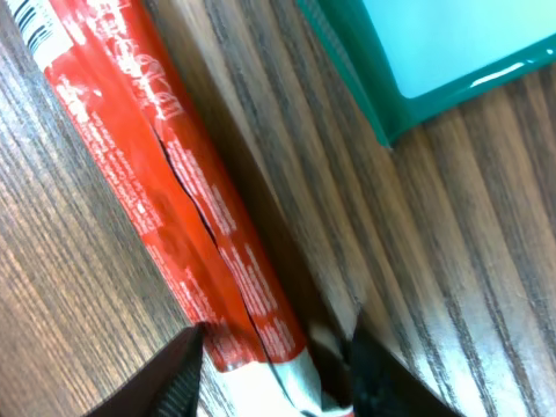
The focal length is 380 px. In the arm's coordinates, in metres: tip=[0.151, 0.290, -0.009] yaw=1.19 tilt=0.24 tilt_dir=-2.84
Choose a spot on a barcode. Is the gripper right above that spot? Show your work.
Barcode: at (45, 38)
Spot straight below the gripper: (274, 345)
Offset right in the picture ≈ -0.049 m
Offset up in the picture ≈ 0.072 m
Picture right, in the arm's axes = (cos(yaw), sin(yaw)) = (cos(1.19), sin(1.19)) = (0.372, 0.928)
Picture up, in the arm's axes = (-sin(yaw), cos(yaw)) = (-0.928, 0.372)
Move = offset right · picture right + offset up · picture up = -0.049 · (0.372, 0.928) + 0.072 · (-0.928, 0.372) = (-0.085, -0.019) m
Goal = tip + move = (0.151, 0.290) + (-0.085, -0.019) = (0.066, 0.271) m
Length of the move = √((-0.085)² + (-0.019)²) = 0.087 m
Lined up (within 0.02 m)? 0.087 ≥ 0.02, so no
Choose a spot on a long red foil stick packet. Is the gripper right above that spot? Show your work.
Long red foil stick packet: at (92, 39)
Spot straight below the gripper: (274, 345)
Offset right in the picture ≈ -0.038 m
Offset up in the picture ≈ 0.072 m
Picture right, in the arm's axes = (cos(yaw), sin(yaw)) = (cos(1.19), sin(1.19)) = (0.372, 0.928)
Picture up, in the arm's axes = (-sin(yaw), cos(yaw)) = (-0.928, 0.372)
Move = offset right · picture right + offset up · picture up = -0.038 · (0.372, 0.928) + 0.072 · (-0.928, 0.372) = (-0.081, -0.008) m
Goal = tip + move = (0.151, 0.290) + (-0.081, -0.008) = (0.070, 0.282) m
Length of the move = √((-0.081)² + (-0.008)²) = 0.081 m
Lined up (within 0.02 m)? 0.081 ≥ 0.02, so no
